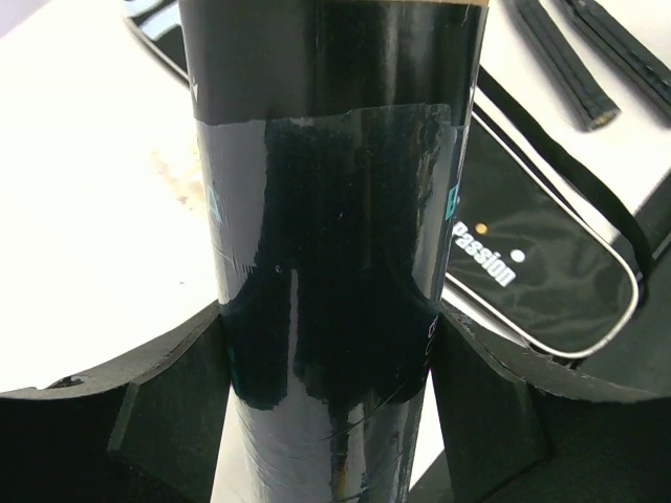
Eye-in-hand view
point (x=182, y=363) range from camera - 3.7 inches
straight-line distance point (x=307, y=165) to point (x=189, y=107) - 16.5 inches
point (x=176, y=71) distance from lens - 18.2 inches
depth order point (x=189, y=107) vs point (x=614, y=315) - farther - point (x=189, y=107)
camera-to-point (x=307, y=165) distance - 3.4 inches
